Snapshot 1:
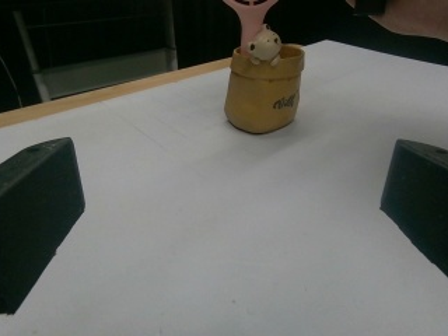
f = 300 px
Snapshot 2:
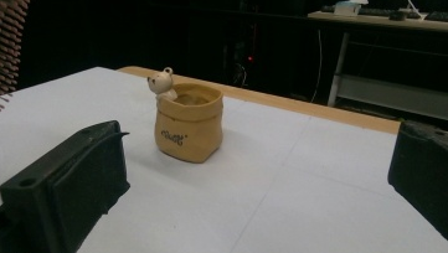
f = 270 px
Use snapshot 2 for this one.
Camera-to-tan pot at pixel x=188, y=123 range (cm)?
30.1
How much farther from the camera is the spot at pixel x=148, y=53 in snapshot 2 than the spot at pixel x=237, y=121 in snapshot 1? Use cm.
121.6
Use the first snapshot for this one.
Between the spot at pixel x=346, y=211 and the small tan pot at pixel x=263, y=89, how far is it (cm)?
14.0
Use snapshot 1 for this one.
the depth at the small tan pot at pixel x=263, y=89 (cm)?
30.0
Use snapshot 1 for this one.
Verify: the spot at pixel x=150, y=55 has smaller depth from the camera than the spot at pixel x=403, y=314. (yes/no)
No.
